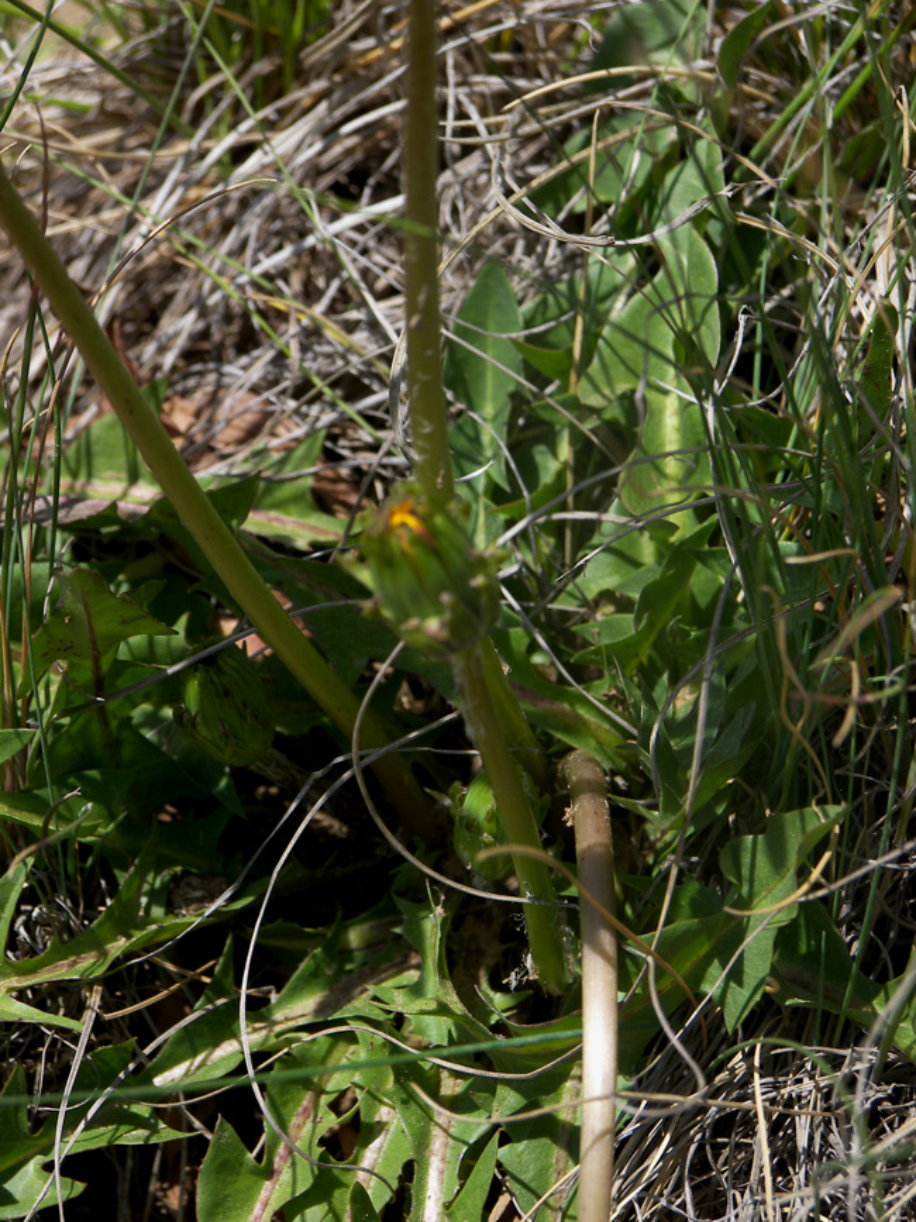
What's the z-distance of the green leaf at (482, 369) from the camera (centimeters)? 24.9 centimeters
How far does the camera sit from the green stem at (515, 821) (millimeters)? 170 millimeters
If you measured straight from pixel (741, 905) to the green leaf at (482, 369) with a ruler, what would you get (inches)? 4.0 inches
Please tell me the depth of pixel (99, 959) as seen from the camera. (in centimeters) 20.4 centimeters
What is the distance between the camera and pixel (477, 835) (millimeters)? 191 millimeters
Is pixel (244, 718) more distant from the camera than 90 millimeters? yep
